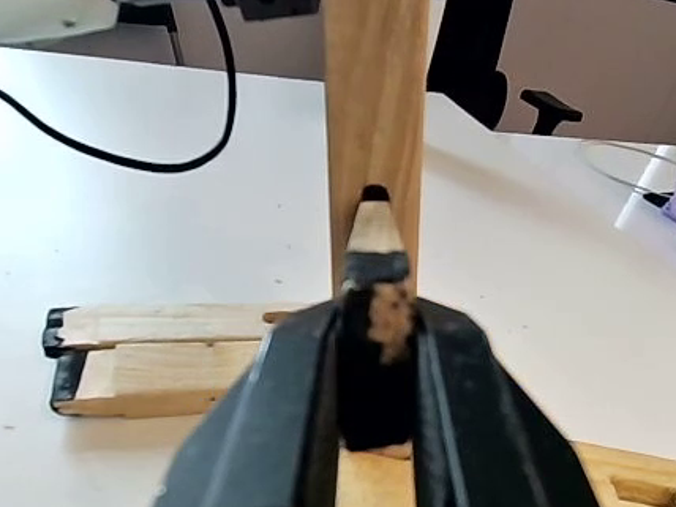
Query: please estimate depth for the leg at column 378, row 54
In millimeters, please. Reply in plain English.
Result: The leg at column 378, row 54 lies at roughly 119 millimeters from the camera.
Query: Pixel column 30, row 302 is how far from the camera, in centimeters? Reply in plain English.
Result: Relative to the camera, pixel column 30, row 302 sits at a depth of 29.6 centimeters.
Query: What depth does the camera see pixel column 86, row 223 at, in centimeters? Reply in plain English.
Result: The camera sees pixel column 86, row 223 at a depth of 37.6 centimeters.
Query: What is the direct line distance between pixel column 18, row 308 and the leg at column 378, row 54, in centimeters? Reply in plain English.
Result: Straight-line distance, pixel column 18, row 308 to the leg at column 378, row 54: 27.4 centimeters.
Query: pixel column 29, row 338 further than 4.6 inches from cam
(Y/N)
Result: Y.
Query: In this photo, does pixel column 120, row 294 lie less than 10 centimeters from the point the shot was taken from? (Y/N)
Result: N.
